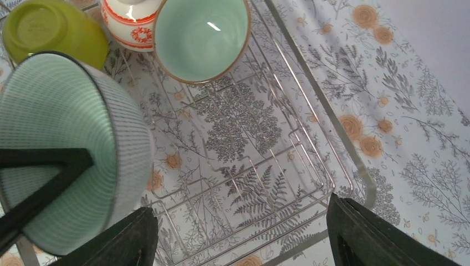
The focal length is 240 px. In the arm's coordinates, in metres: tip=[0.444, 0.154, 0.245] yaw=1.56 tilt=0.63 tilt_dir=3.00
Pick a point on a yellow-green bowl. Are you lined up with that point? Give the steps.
Yellow-green bowl: pixel (46, 26)
Where the gripper would land, going straight down: (227, 190)
Offset right in the image ≈ -0.209 m
Offset up in the image ≈ 0.188 m
Image right, in the arm's axes = (cos(yaw), sin(yaw)) = (cos(1.56), sin(1.56)) = (0.011, 1.000)
Image up, in the arm's axes = (-sin(yaw), cos(yaw)) = (-1.000, 0.011)
Move = offset right × image right + offset up × image up = -0.209 × (0.011, 1.000) + 0.188 × (-1.000, 0.011) = (-0.190, -0.207) m
Target = tip + move = (0.444, 0.154) + (-0.190, -0.207) = (0.254, -0.053) m
Distance to move = √((-0.190)² + (-0.207)²) = 0.281 m
Lined up (within 0.02 m)? 0.281 ≥ 0.02, so no
